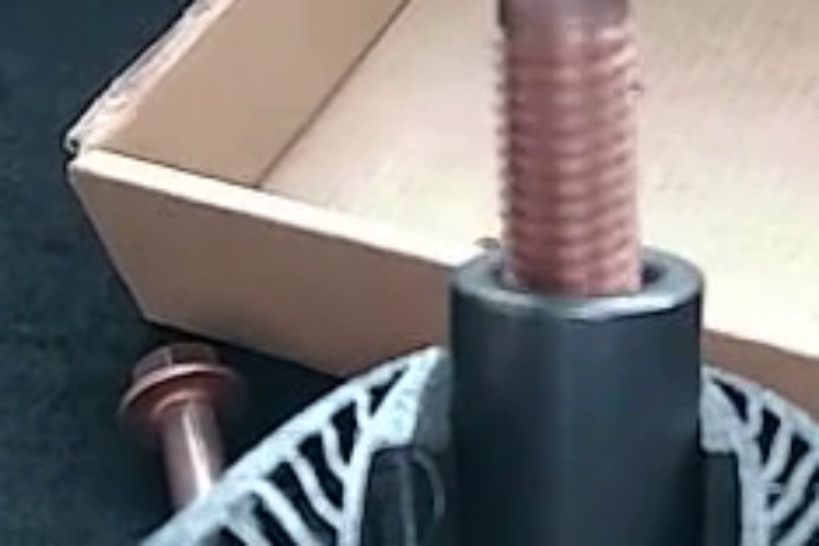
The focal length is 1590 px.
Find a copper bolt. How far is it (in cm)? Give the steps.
Position in the image: (176, 404)
Edges: (147, 443), (241, 382)
Apparent span = sqrt((241 - 147)^2 + (443 - 382)^2) = 112 px
Real span ≈ 1.8 cm
Depth = focal length * real span / apparent span = 1590 * 1.8 / 112 = 25.6 cm
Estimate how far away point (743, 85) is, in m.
0.331
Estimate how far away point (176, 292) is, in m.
0.279
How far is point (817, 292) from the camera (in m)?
0.287
